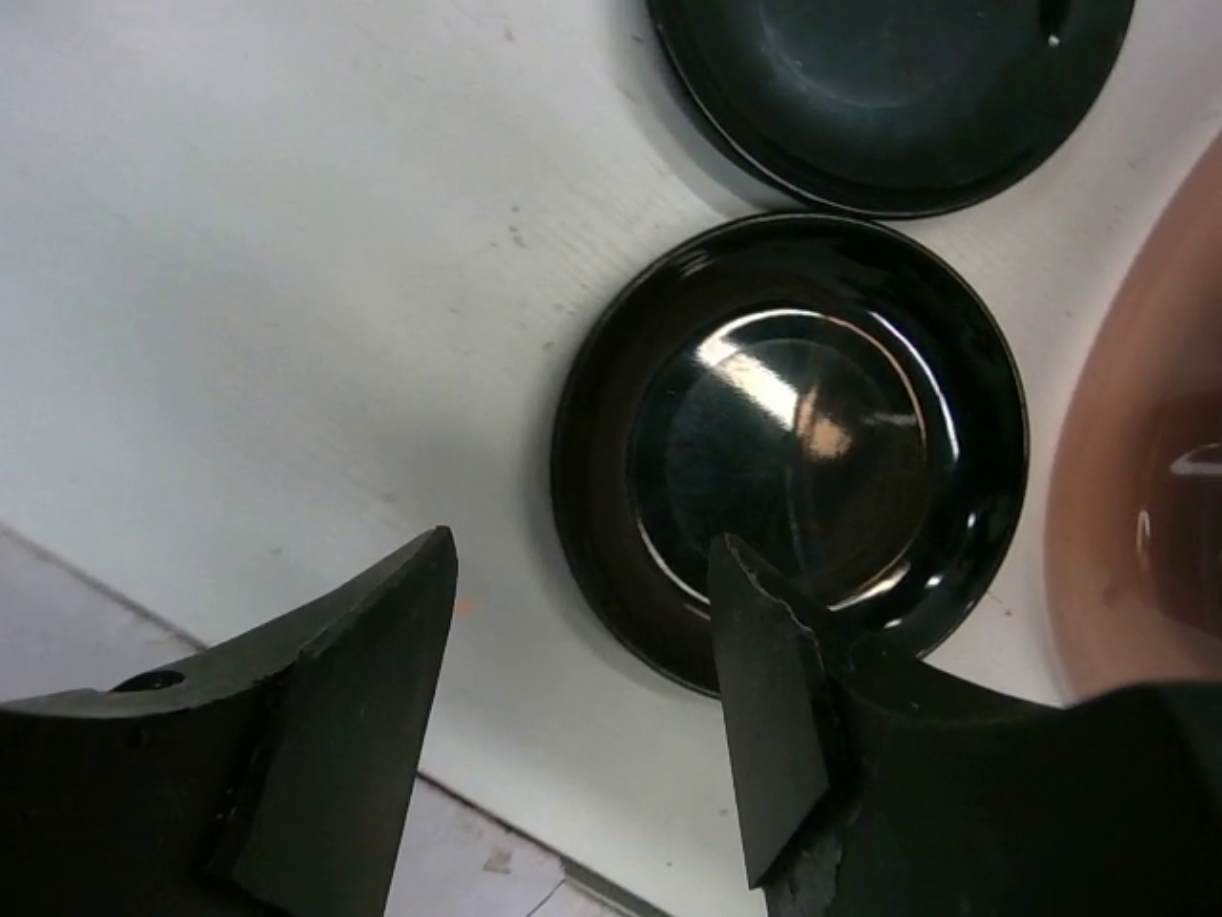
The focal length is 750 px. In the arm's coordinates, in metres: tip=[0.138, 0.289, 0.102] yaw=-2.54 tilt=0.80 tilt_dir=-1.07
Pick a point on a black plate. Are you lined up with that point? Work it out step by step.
Black plate: at (799, 386)
Where the gripper would land if lowered straight down: (565, 505)
Error right in the image ≈ 0.074 m
Error up in the image ≈ 0.035 m
Image right, in the arm's axes = (cos(yaw), sin(yaw)) = (cos(-2.54), sin(-2.54)) = (-0.824, -0.566)
Image up, in the arm's axes = (-sin(yaw), cos(yaw)) = (0.566, -0.824)
Move = error right × image right + error up × image up = 0.074 × (-0.824, -0.566) + 0.035 × (0.566, -0.824) = (-0.041, -0.071) m
Goal = tip + move = (0.138, 0.289) + (-0.041, -0.071) = (0.097, 0.218) m
Length of the move = √((-0.041)² + (-0.071)²) = 0.082 m
Lined up (within 0.02 m)? 0.082 ≥ 0.02, so no
